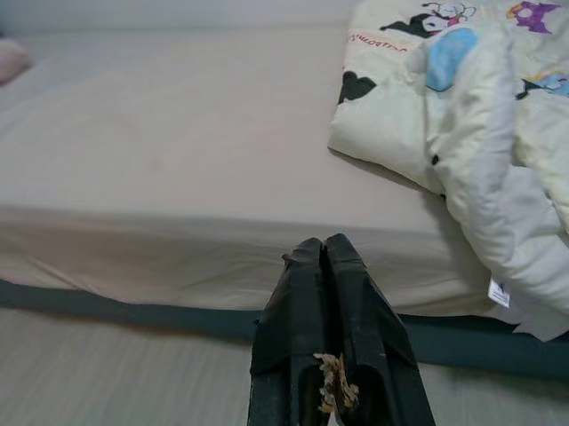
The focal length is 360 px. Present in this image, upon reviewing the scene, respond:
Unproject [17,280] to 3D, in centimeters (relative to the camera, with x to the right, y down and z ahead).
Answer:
(-60.2, 16.1, 81.1)

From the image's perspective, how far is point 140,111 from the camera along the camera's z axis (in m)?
0.840

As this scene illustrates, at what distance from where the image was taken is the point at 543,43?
2.636ft

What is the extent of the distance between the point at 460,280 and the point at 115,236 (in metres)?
0.566

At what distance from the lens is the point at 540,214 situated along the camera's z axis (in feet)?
1.441

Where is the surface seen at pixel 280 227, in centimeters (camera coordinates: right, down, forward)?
(-0.6, 2.9, 55.6)

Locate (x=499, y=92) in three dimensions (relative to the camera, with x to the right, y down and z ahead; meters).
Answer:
(0.250, -0.136, 0.419)

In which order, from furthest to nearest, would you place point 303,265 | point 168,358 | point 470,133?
1. point 168,358
2. point 470,133
3. point 303,265

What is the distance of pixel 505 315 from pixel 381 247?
19.4 centimetres

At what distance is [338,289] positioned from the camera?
74mm

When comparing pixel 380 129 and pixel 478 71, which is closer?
pixel 478 71

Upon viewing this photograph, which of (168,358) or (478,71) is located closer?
(478,71)

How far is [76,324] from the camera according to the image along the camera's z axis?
0.947 m

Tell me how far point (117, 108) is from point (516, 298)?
2.886 ft

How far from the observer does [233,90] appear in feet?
2.799

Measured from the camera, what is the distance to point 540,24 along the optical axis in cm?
84.3

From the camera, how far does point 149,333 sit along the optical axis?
2.974 ft

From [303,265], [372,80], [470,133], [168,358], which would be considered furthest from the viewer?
[168,358]

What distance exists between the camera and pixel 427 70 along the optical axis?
0.522m

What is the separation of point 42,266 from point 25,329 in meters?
0.330

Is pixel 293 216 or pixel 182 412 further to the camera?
pixel 182 412

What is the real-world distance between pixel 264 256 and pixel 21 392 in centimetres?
73.3
